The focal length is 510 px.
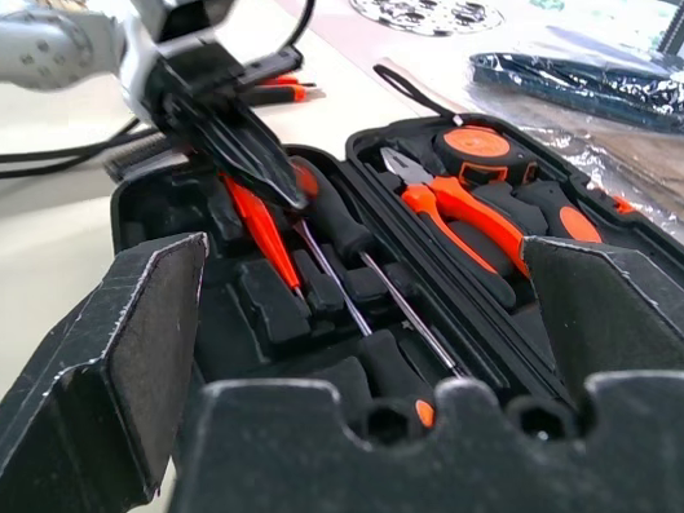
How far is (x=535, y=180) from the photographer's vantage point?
1.132 feet

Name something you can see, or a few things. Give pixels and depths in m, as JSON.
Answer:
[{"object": "tape measure", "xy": [482, 151], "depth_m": 0.349}]

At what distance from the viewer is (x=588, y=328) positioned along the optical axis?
0.259 ft

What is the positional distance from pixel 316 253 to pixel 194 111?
97mm

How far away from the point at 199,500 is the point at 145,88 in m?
0.266

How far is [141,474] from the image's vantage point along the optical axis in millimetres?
68

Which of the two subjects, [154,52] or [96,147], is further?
[96,147]

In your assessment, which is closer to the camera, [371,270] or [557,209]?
[371,270]

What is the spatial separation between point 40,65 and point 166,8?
0.103 metres

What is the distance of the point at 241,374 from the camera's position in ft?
0.743

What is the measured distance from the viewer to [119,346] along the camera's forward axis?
6.2 cm

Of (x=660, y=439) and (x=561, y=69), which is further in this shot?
(x=561, y=69)

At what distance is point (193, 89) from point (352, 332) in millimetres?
142

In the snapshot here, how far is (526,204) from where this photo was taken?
12.43 inches

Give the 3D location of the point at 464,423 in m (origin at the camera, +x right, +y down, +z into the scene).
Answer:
(0.012, 0.016, 0.051)

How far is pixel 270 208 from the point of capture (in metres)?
0.296

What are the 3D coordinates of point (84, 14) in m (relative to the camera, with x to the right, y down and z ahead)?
(-0.141, -0.133, 0.271)

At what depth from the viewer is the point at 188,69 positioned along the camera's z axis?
252mm
